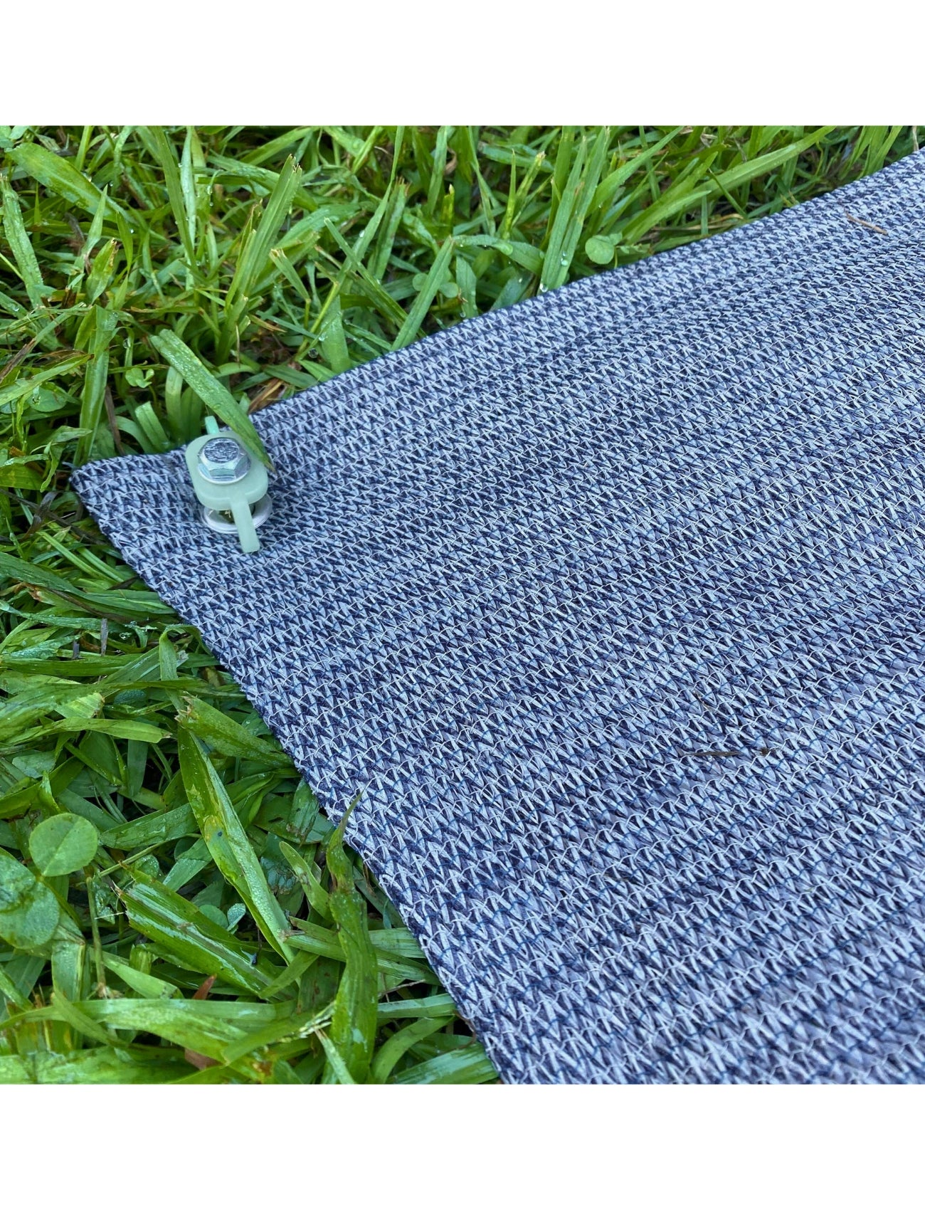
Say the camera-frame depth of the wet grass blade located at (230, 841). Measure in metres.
0.476 m

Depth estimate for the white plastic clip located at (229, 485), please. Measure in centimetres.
51.9 cm

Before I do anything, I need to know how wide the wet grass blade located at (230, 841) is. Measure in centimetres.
1.1 cm

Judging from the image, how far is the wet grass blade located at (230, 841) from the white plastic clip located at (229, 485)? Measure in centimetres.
11.8 cm

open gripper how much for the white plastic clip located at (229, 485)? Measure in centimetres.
2.4 cm

